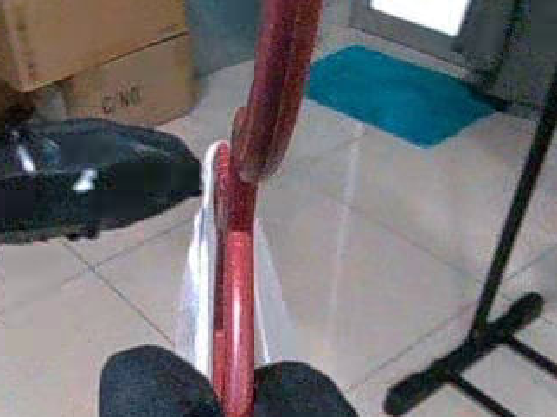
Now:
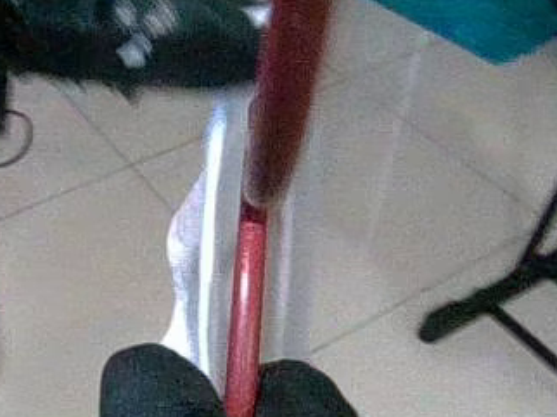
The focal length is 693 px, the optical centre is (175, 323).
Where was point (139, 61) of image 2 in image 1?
moved
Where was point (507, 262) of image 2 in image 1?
[460, 330]
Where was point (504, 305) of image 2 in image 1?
[462, 372]
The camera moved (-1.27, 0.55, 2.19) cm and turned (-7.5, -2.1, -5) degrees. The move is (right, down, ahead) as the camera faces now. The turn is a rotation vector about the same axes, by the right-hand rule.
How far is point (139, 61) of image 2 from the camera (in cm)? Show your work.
Match in image 1: it moved, so can't triangulate
Depth ≈ 18.0 cm
